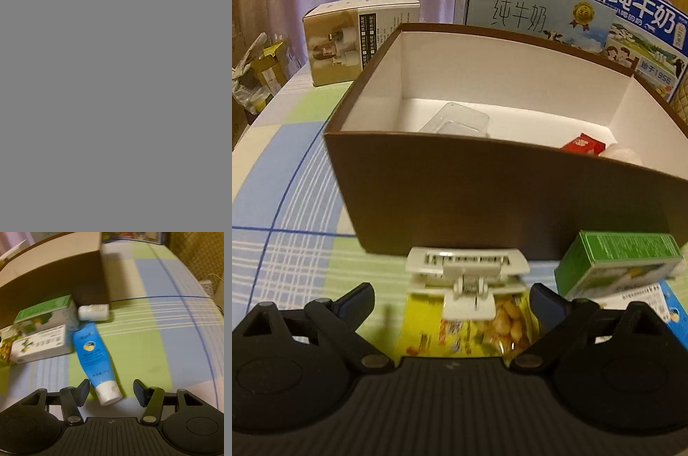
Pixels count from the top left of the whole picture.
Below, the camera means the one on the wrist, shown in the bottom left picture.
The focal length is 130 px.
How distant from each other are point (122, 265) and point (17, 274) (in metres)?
0.373

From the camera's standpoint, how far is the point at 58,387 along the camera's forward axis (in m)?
0.181

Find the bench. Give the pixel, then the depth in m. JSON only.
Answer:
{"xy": [146, 339], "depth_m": 0.203}

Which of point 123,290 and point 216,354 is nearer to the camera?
point 216,354

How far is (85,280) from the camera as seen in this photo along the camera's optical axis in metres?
0.164

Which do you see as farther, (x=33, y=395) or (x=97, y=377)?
(x=97, y=377)

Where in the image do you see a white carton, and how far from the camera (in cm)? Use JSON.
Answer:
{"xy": [41, 344], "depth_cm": 18.3}

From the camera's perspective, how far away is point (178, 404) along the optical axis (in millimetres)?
66

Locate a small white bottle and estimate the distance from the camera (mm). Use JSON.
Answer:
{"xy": [93, 312], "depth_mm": 207}

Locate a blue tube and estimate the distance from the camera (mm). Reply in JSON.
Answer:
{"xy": [94, 352], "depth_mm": 180}

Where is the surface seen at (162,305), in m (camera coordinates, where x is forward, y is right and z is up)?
(0.230, 0.097, 0.076)

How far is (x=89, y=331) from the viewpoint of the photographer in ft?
0.673

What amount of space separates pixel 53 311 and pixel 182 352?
211 millimetres

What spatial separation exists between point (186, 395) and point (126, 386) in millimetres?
105

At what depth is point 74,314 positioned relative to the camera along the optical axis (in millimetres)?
197

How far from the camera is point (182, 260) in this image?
0.469 m

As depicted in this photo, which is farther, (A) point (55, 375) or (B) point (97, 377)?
(A) point (55, 375)

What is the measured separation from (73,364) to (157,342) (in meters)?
0.139

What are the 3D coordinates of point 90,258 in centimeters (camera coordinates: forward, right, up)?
(13.2, -2.7, 10.6)

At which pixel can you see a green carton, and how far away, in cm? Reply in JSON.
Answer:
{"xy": [46, 312], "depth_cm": 17.4}

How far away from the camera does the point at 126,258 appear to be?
32.1cm

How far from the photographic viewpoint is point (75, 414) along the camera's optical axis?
2.36 inches
